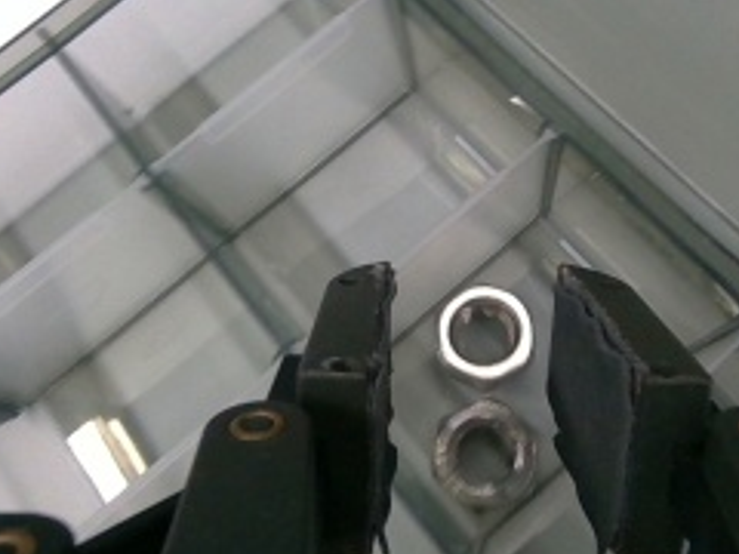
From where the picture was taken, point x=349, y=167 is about 6.8 in away.
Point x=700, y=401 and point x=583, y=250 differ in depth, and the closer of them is point x=700, y=401.
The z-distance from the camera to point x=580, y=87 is 6.2 in.
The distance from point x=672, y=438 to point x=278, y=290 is 4.4 in.
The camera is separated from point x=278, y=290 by 6.6 in.
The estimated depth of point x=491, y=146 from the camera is 6.5 in.
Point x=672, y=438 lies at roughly 2.8 in from the camera.
